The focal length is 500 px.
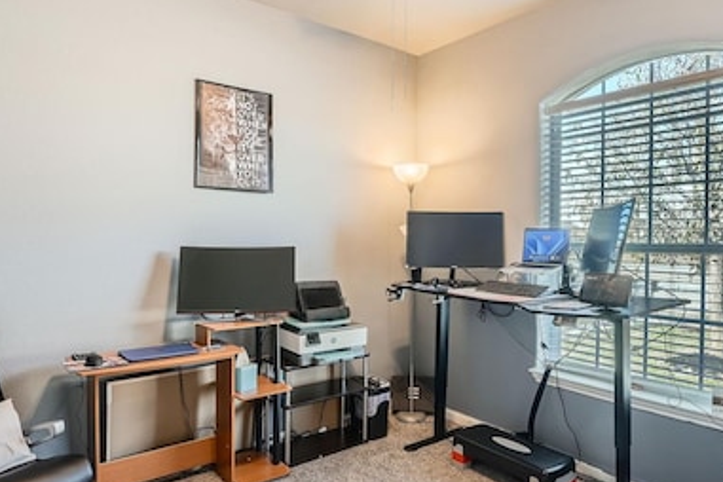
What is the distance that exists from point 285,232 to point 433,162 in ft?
4.03

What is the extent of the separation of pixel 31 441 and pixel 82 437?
0.56 meters

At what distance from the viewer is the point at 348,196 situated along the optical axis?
140 inches

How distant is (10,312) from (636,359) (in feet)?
10.3

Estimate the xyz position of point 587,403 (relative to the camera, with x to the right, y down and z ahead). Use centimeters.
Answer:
(126, 90, 268)

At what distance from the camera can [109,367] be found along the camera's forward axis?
237cm

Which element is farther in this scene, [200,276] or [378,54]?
[378,54]

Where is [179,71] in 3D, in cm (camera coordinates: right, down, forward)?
(-101, -95, 293)

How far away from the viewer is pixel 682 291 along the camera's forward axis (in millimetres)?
2381

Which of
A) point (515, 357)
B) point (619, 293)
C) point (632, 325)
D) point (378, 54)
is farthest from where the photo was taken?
point (378, 54)

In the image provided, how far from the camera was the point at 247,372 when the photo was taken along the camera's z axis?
2749 mm

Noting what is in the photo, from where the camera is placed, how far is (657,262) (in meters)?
2.48

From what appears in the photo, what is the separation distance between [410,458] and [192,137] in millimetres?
2239

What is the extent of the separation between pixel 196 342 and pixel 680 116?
2.81 meters

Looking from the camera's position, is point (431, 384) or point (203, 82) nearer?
point (203, 82)

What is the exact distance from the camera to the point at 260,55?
320cm

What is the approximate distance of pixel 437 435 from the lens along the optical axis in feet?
10.3

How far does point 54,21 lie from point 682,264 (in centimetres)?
331

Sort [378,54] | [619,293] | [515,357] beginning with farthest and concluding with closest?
[378,54], [515,357], [619,293]

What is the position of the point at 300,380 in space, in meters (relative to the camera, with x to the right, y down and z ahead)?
(-0.39, 0.94, 3.43)

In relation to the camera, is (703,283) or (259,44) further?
(259,44)

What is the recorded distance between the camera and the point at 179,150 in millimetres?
2938

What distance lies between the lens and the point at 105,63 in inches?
107
